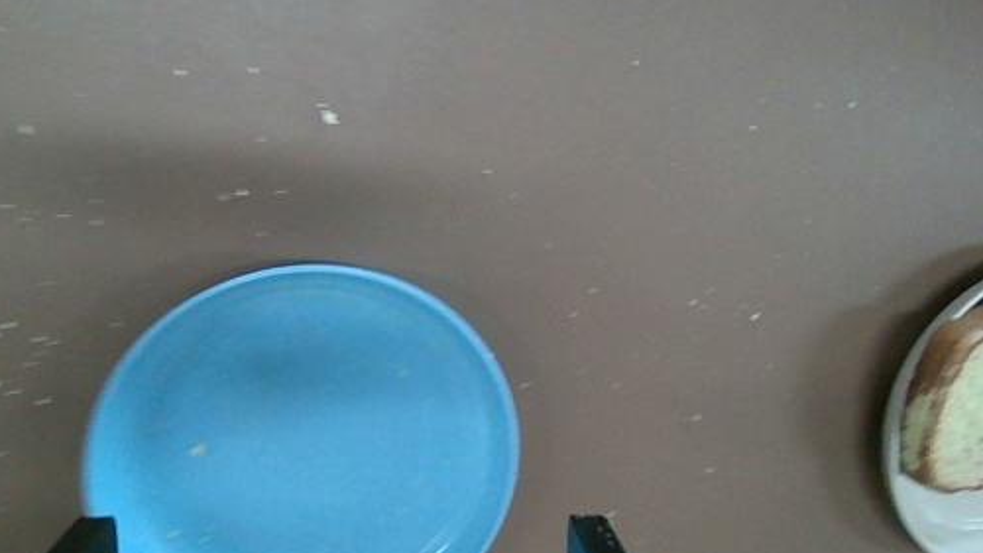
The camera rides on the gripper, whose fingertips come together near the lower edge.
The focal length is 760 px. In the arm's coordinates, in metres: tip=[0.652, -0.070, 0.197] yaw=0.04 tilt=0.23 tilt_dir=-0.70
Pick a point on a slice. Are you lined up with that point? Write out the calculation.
Slice: pixel (962, 394)
Spot straight below the gripper: (299, 287)
Offset right in the image ≈ 0.336 m
Offset up in the image ≈ -0.077 m
Image right, in the arm's axes = (cos(yaw), sin(yaw)) = (cos(0.04), sin(0.04)) = (0.999, 0.040)
Image up, in the arm's axes = (-sin(yaw), cos(yaw)) = (-0.040, 0.999)
Move = offset right × image right + offset up × image up = 0.336 × (0.999, 0.040) + (-0.077) × (-0.040, 0.999) = (0.339, -0.063) m
New position = tip + move = (0.652, -0.070) + (0.339, -0.063) = (0.991, -0.133) m
Distance to move = √(0.339² + (-0.063)²) = 0.345 m
Lined up (within 0.02 m)? 0.345 ≥ 0.02, so no
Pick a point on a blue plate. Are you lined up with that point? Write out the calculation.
Blue plate: pixel (301, 457)
Spot straight below the gripper: (299, 287)
Offset right in the image ≈ -0.004 m
Offset up in the image ≈ -0.089 m
Image right, in the arm's axes = (cos(yaw), sin(yaw)) = (cos(0.04), sin(0.04)) = (0.999, 0.040)
Image up, in the arm's axes = (-sin(yaw), cos(yaw)) = (-0.040, 0.999)
Move = offset right × image right + offset up × image up = -0.004 × (0.999, 0.040) + (-0.089) × (-0.040, 0.999) = (0.000, -0.089) m
New position = tip + move = (0.652, -0.070) + (0.000, -0.089) = (0.652, -0.159) m
Distance to move = √(0.000² + (-0.089)²) = 0.089 m
Lined up (within 0.02 m)? 0.089 ≥ 0.02, so no
